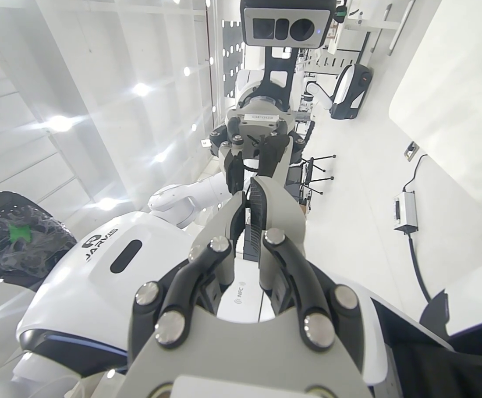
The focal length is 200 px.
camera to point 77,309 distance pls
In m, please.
0.324 metres.

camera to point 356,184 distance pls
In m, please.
Point 356,184 sits about 2.284 metres away.

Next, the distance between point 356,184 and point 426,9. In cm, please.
Close to 161.6 centimetres.

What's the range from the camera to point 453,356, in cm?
The camera is 47.2 centimetres from point 453,356.

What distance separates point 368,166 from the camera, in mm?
2070 millimetres from the camera.

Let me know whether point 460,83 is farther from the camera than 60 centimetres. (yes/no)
no

